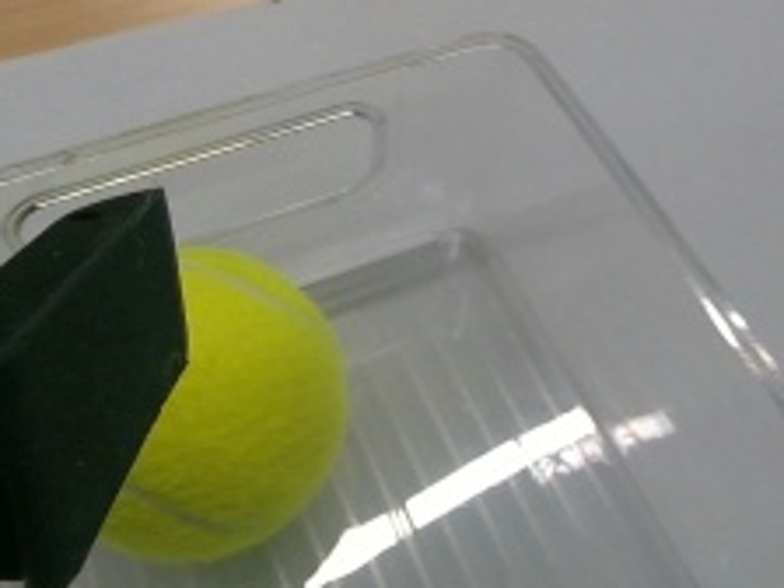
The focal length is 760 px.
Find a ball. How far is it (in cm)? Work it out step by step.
Position in the image: (229, 404)
Edges: (202, 561), (281, 275)
Span in pixels = √((281 − 202)² + (561 − 275)²) = 297 px
Actual span ≈ 5.9 cm
Distance from the camera = focal length × actual span / span in pixels = 760 × 5.9 / 297 = 15.1 cm
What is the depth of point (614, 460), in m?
0.198
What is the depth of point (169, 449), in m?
0.138
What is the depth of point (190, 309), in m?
0.144
